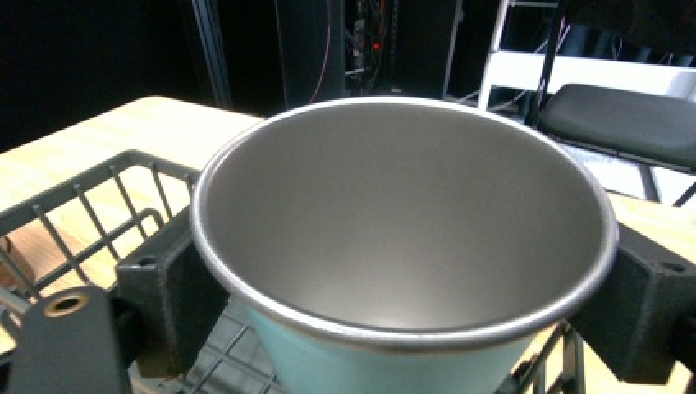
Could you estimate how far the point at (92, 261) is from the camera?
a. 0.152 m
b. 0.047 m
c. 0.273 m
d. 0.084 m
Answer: c. 0.273 m
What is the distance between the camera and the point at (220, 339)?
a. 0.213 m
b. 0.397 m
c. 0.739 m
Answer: a. 0.213 m
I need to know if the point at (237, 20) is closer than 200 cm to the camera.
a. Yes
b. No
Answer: a. Yes
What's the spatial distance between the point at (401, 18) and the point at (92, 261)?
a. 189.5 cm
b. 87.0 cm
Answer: a. 189.5 cm
